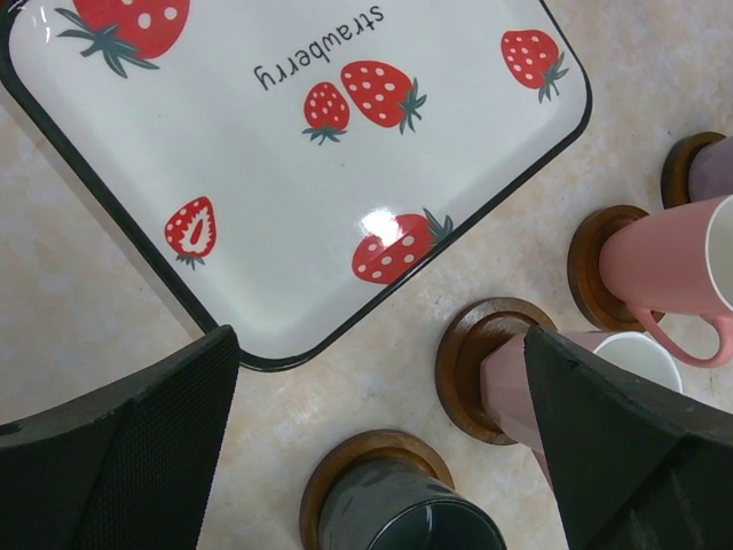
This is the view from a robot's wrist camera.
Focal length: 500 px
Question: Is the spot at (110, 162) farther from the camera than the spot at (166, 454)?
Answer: yes

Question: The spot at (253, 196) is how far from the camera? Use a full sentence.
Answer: The spot at (253, 196) is at a depth of 323 mm.

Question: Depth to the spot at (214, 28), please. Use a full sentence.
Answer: The image puts the spot at (214, 28) at a depth of 321 mm.

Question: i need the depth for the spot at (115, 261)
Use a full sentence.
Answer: Seen from the camera, the spot at (115, 261) lies at a depth of 298 mm.

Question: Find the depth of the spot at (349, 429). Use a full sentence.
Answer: In camera coordinates, the spot at (349, 429) has a depth of 337 mm.

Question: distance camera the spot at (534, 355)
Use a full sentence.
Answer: The image puts the spot at (534, 355) at a depth of 139 mm.

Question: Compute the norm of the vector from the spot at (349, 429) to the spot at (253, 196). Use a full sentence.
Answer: distance from the spot at (349, 429) to the spot at (253, 196) is roughly 168 mm

